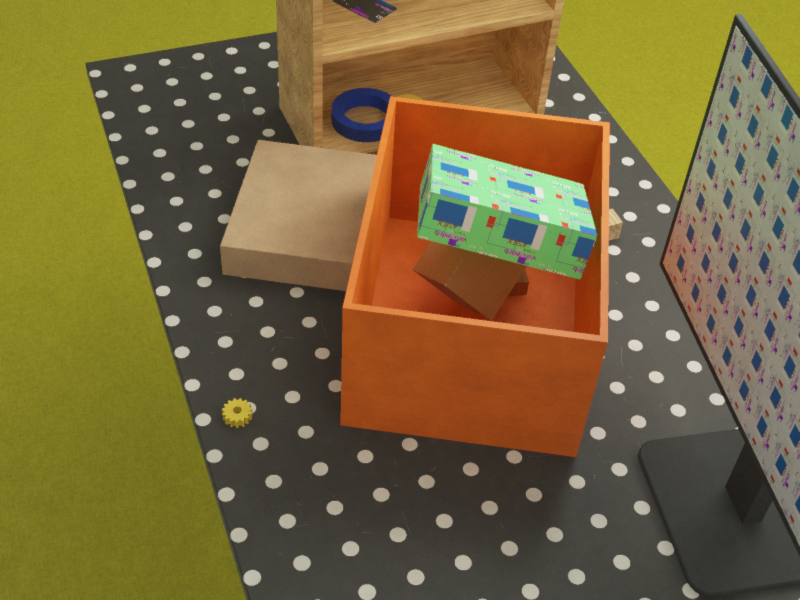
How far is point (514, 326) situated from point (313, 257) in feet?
1.282

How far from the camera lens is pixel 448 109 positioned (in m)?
1.559

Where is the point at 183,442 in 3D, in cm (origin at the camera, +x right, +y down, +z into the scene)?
(-45.0, 29.6, 238.0)

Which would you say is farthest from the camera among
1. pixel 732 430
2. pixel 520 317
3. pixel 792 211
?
pixel 520 317

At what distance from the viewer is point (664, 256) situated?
1494 mm

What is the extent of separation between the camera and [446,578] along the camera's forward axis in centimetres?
131.3

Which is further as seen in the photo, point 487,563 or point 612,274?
point 612,274

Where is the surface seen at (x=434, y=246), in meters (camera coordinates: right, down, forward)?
(0.046, -0.072, 1.538)

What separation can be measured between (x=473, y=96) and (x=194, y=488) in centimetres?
97.8

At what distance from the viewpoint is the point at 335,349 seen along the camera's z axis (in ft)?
5.054

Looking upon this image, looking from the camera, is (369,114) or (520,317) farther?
(369,114)

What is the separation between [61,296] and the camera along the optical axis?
8.670 ft

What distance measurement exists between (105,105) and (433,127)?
1.996 feet

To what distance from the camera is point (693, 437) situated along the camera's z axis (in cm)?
145.6

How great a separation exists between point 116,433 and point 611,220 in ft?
3.955

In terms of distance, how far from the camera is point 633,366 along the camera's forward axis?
1.546 m

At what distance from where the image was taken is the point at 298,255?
1577 millimetres
